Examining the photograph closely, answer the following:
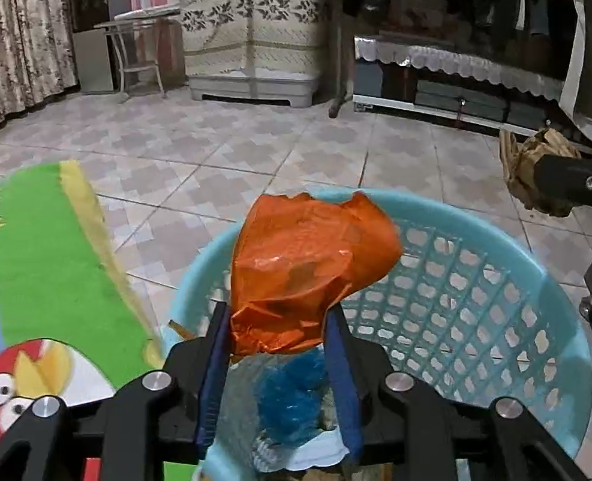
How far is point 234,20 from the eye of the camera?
165.0 centimetres

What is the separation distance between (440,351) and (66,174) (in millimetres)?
443

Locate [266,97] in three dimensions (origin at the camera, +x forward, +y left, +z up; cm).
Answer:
(190.1, 15.4, 77.3)

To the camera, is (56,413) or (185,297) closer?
(56,413)

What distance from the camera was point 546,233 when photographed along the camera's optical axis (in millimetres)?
1084

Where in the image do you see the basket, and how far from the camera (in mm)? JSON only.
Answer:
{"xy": [486, 271], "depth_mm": 259}

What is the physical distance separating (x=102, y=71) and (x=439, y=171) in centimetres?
232.0

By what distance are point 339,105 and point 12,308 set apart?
191.8cm

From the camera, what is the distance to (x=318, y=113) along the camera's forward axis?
1.842 meters

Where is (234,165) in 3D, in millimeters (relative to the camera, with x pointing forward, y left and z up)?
(1372, 231, 282)

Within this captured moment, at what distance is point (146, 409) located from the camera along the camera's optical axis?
0.062 m

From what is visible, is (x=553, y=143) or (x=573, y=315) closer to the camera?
(x=553, y=143)

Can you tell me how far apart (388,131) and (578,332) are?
164.5cm

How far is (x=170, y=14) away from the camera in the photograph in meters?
1.878

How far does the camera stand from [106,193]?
1.209 metres

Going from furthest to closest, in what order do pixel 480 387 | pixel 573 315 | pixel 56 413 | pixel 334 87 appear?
pixel 334 87
pixel 480 387
pixel 573 315
pixel 56 413

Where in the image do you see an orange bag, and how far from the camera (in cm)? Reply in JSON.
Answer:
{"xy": [310, 260], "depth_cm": 11.5}

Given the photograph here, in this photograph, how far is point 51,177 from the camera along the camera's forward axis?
34.9 centimetres

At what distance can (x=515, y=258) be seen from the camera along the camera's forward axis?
234mm
